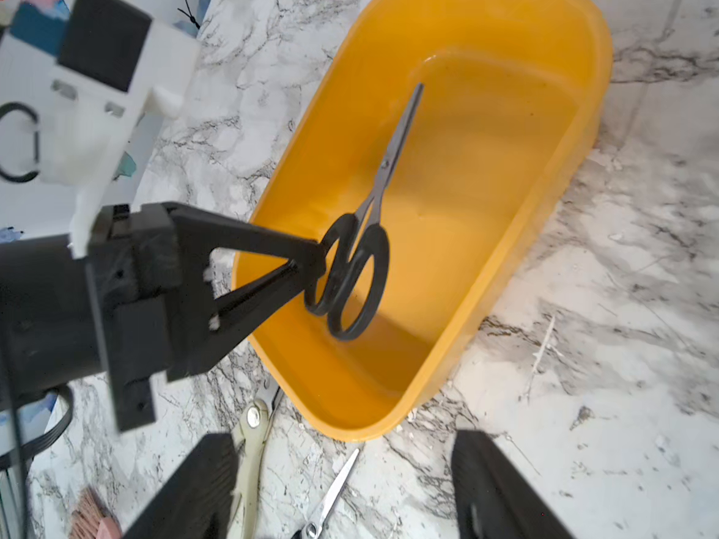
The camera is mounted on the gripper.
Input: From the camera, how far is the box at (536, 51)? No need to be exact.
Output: 25cm
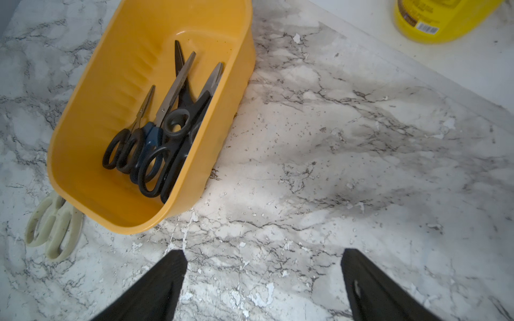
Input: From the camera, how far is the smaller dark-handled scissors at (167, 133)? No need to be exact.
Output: 19cm
